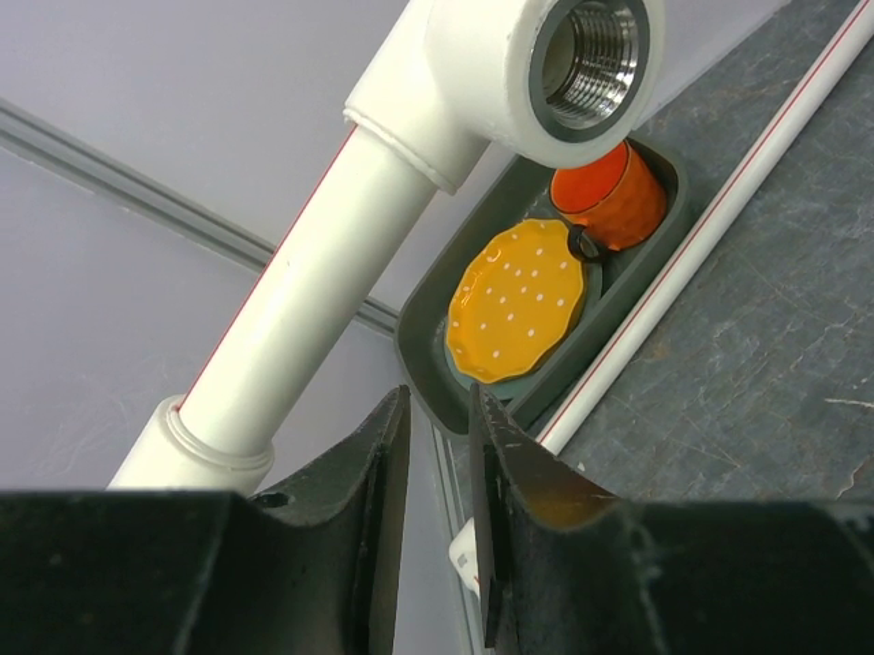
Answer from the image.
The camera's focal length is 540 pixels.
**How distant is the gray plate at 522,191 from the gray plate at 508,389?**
around 251 millimeters

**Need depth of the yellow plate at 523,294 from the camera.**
around 592 millimeters

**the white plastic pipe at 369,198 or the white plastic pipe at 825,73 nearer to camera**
the white plastic pipe at 369,198

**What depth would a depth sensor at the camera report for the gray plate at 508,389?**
around 553 millimeters

